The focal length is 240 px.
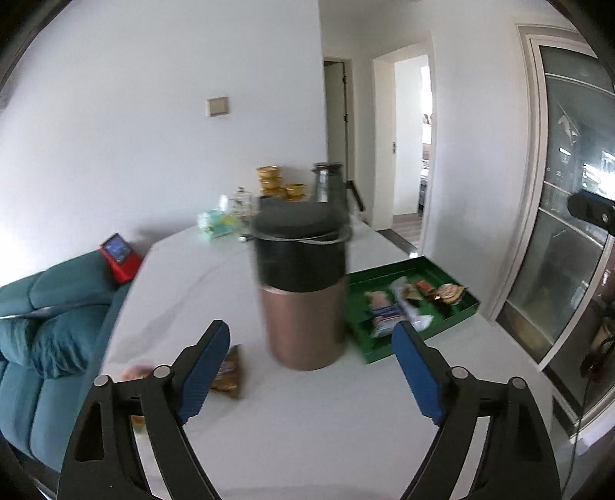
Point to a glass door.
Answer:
(569, 231)

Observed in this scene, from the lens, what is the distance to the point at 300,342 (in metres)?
0.33

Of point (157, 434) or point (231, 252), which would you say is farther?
point (231, 252)

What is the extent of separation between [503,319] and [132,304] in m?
1.96

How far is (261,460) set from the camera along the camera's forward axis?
225mm

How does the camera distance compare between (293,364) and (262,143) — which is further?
(262,143)

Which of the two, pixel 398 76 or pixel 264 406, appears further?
pixel 398 76

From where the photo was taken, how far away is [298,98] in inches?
33.94

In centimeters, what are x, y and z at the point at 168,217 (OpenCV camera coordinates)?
(-65.5, -19.3, 94.6)

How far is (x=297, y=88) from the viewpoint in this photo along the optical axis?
32.90 inches

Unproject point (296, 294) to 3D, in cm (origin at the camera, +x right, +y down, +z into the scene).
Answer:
(-1.5, 4.3, 28.7)

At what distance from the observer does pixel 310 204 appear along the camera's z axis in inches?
12.83

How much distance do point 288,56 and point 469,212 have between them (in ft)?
4.50

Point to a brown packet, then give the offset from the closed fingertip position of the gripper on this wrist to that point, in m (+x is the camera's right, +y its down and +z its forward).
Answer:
(229, 371), offset (-0.123, 0.139, 0.191)

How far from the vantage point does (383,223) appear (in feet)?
8.71

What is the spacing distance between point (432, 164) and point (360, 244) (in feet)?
4.07

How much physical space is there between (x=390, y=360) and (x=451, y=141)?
5.043ft

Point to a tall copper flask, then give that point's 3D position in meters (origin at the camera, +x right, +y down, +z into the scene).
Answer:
[304,289], at (-0.006, 0.035, 0.283)

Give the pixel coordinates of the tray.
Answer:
(442,277)

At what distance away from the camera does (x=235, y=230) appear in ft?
2.75

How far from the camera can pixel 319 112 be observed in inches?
36.22
